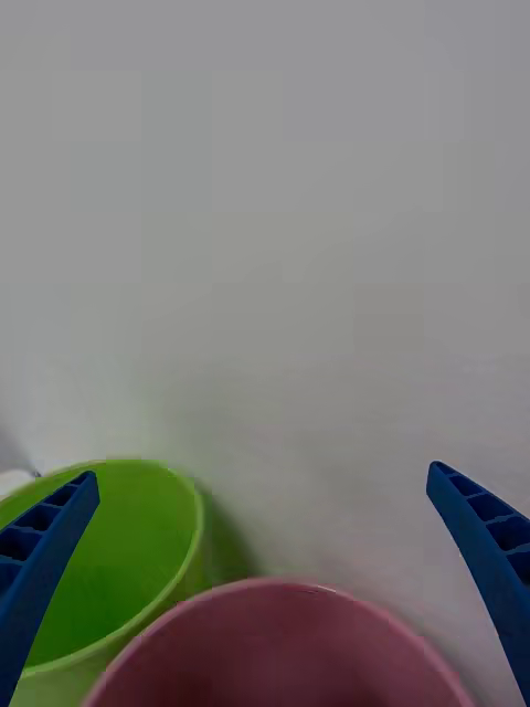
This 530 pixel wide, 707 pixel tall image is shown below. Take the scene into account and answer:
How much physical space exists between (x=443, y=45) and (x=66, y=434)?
0.511 metres

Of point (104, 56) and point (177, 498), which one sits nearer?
point (104, 56)

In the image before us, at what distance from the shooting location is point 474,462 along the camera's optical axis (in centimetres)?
16.4

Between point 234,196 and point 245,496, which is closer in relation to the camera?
point 234,196

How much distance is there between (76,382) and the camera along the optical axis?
423mm

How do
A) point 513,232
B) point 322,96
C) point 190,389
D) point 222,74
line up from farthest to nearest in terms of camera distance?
1. point 190,389
2. point 222,74
3. point 322,96
4. point 513,232

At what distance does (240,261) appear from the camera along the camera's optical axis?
21.1cm

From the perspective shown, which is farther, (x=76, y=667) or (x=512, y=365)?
(x=76, y=667)

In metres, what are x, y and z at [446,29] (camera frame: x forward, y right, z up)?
(0.123, 0.053, 0.094)

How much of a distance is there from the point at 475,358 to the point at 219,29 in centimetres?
16.3

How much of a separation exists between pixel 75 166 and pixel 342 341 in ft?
0.721

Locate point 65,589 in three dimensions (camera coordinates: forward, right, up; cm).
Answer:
(34.4, -15.6, -18.7)

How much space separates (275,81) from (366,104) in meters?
0.041

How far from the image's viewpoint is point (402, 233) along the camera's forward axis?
0.152m

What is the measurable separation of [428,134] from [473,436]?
10.7 centimetres

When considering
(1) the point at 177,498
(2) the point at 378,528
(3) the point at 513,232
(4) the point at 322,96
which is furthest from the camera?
(1) the point at 177,498

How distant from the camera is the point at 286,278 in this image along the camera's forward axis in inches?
7.69

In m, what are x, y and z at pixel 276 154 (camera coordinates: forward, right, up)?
(0.176, 0.007, 0.083)

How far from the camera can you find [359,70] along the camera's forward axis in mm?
143

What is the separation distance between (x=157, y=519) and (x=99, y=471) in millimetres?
60

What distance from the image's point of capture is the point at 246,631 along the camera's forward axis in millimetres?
234

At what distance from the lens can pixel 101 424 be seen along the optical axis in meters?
0.419

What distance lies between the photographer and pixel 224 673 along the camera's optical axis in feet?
0.781
